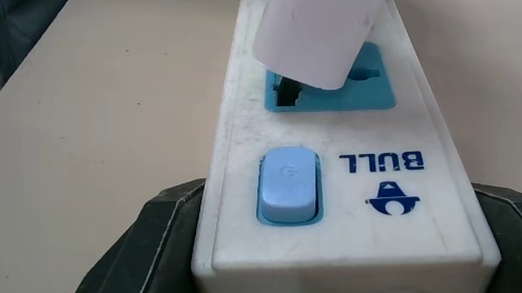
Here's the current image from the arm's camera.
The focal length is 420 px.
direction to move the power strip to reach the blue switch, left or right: left
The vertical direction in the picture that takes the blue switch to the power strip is down.
